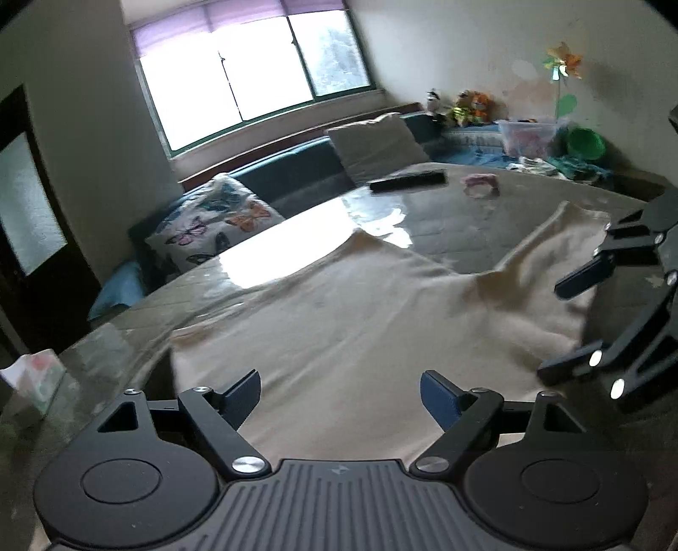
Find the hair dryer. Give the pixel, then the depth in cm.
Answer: no hair dryer in this image
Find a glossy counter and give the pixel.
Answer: (445, 212)
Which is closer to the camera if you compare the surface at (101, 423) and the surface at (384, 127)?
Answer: surface at (101, 423)
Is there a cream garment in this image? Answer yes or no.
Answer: yes
